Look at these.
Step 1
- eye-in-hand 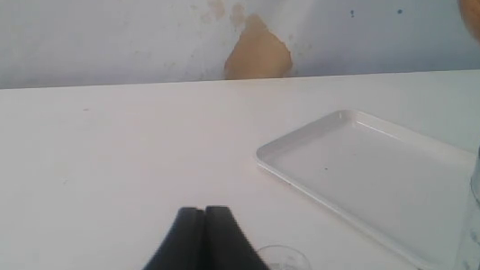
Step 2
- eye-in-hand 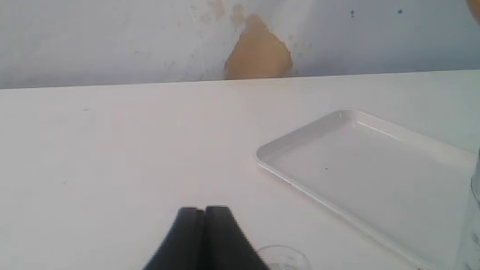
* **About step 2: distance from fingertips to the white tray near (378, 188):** 371 mm.
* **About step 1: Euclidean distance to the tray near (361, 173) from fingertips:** 389 mm.
